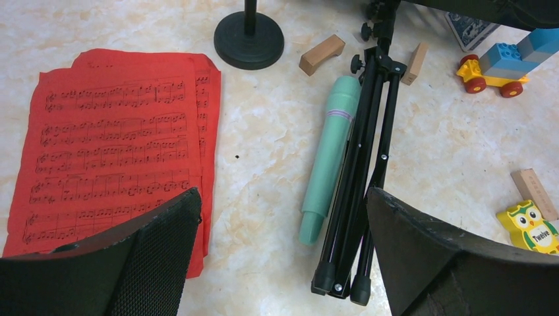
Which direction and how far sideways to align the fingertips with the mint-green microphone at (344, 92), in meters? right 0.081 m
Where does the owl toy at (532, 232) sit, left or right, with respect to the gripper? right
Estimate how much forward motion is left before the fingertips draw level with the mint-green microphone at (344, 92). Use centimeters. approximately 23.4 cm
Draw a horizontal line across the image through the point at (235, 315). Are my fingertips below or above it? above
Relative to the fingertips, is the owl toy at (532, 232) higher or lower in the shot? lower
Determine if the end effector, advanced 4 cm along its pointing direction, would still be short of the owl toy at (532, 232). yes
